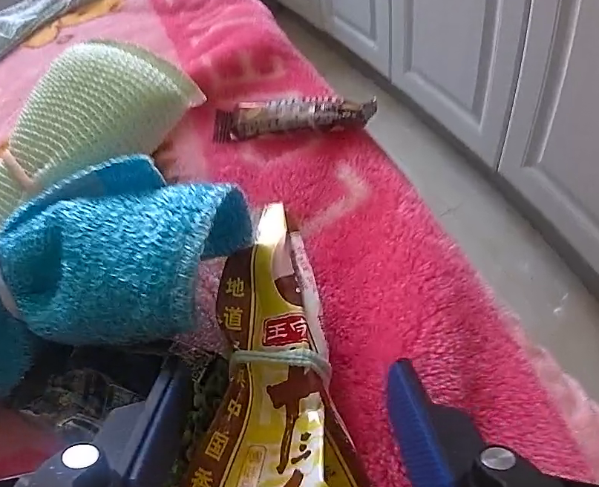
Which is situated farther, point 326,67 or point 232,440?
point 326,67

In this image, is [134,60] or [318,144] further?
[318,144]

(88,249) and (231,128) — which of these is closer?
(88,249)

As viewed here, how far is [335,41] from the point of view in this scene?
143.1cm

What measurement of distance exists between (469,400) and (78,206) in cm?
13.4

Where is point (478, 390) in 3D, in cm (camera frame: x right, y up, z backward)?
(5.7, -4.7, -13.2)

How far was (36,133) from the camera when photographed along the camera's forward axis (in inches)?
6.49

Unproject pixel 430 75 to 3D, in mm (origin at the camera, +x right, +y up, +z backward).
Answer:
(290, 372, -930)

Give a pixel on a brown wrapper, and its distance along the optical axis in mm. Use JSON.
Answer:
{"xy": [293, 116], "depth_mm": 221}

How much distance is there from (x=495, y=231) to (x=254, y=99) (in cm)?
76.1

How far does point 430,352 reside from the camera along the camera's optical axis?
0.139 m

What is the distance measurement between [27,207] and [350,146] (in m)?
0.145

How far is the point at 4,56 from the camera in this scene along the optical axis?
39.9cm

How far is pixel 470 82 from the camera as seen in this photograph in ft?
2.674

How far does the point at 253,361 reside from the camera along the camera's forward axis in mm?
122

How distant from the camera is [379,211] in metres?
0.185

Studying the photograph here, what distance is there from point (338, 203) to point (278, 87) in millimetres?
107

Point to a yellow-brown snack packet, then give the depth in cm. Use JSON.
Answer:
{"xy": [278, 452], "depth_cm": 10.5}

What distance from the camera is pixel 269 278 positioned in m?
0.141
